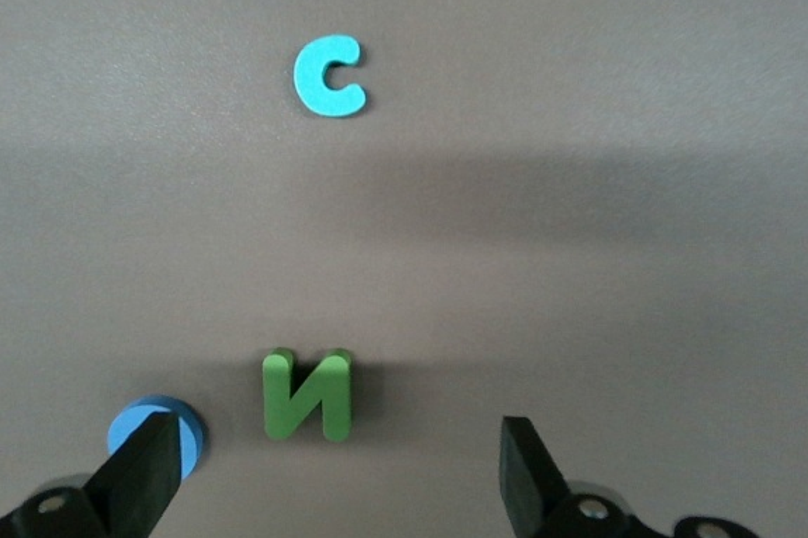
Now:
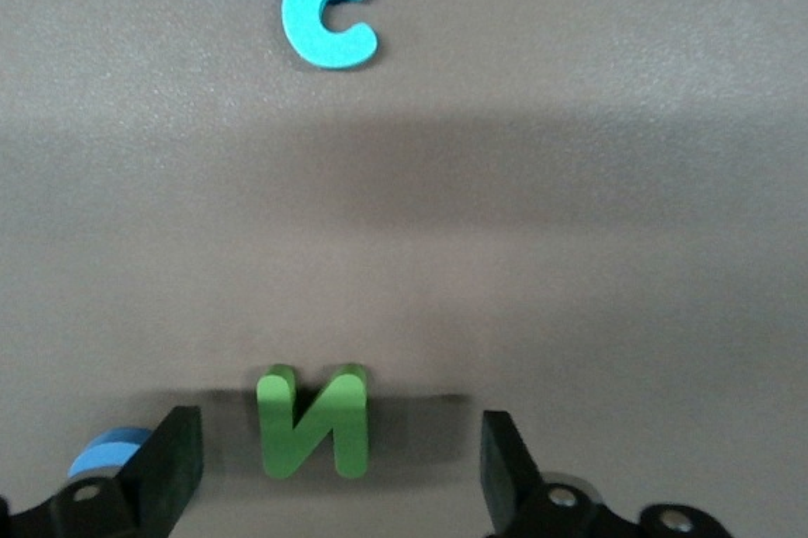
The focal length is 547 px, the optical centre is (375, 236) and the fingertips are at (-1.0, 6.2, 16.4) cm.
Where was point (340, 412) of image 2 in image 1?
[329, 388]
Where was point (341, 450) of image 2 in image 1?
[328, 419]
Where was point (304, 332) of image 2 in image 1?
[302, 321]
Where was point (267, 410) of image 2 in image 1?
[270, 382]
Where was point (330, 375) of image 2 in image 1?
[323, 356]
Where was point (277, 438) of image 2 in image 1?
[276, 407]
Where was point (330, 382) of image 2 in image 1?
[322, 362]
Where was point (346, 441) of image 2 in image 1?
[332, 412]
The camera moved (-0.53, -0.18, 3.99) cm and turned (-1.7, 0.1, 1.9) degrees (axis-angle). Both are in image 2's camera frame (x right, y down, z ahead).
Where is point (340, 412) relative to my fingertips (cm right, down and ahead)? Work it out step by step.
Match in image 1: (329, 388)
Lens distortion: small
Corrected for the turn = (329, 388) rotated by (1.7, -0.1, -1.9) degrees = (333, 372)
Parallax in y = 372 − 412 = -40 px
Pixels from centre = 372 − 236 = 136 px
Depth = (focal length × move down − pixels from centre × move ahead) / parallax = (547 × (-0.18) − 136 × 3.99) / (-40) = (-98.46 − 542.64) / (-40) = -641.1 / (-40) = 16.0 cm
Right of the camera = (x − centre x) × depth / focal length = (340 − 375) × 16.0 / 547 = -1.0 cm
Down from the camera = (y − centre y) × depth / focal length = (412 − 236) × 16.0 / 547 = 5.1 cm
From the fingertips = (right, down, depth) − fingertips = (-1.0, 5.1, 16.0) − (-1.0, 6.2, 16.4) = (0.0, -1.1, -0.4) cm
Is that point where the fingertips would close? maybe
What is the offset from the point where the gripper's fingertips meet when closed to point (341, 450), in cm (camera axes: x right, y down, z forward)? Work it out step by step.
Match in image 1: (328, 419)
Lens distortion: small
Corrected for the turn = (328, 419) rotated by (1.7, -0.1, -1.9) degrees = (333, 403)
Parallax in y = 403 − 450 = -47 px
Pixels from centre = 403 − 236 = 167 px
Depth = (focal length × move down − pixels from centre × move ahead) / parallax = (547 × (-0.18) − 167 × 3.99) / (-47) = (-98.46 − 666.33) / (-47) = -764.79 / (-47) = 16.3 cm
Right of the camera = (x − centre x) × depth / focal length = (341 − 375) × 16.3 / 547 = -1.0 cm
Down from the camera = (y − centre y) × depth / focal length = (450 − 236) × 16.3 / 547 = 6.4 cm
From the fingertips = (right, down, depth) − fingertips = (-1.0, 6.4, 16.3) − (-1.0, 6.2, 16.4) = (0.0, 0.2, -0.1) cm
Is that point where the fingertips would close? yes
